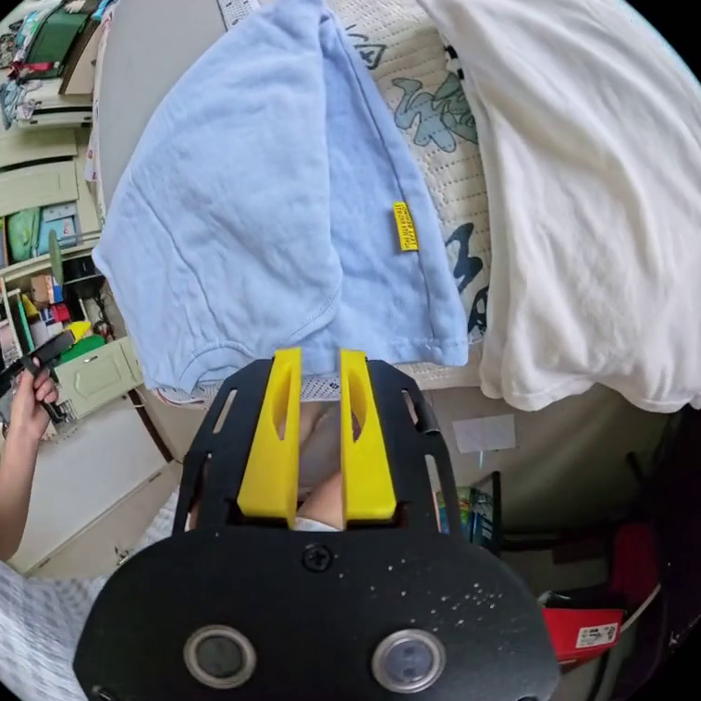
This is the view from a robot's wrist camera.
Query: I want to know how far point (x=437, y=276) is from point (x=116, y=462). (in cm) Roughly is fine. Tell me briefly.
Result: Close to 312 centimetres.
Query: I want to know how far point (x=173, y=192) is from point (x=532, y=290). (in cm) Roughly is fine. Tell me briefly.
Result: Close to 35 centimetres.
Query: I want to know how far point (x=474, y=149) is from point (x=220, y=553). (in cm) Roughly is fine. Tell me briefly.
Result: Close to 26 centimetres.
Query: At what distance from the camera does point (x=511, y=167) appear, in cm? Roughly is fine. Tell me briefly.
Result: 13 centimetres, roughly.
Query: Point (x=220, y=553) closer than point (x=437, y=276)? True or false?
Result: true
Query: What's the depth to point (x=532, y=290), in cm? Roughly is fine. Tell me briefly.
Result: Close to 15 centimetres.
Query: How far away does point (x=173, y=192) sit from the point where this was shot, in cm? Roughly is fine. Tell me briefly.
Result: Maybe 22 centimetres.
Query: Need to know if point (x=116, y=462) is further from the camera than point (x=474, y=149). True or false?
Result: true
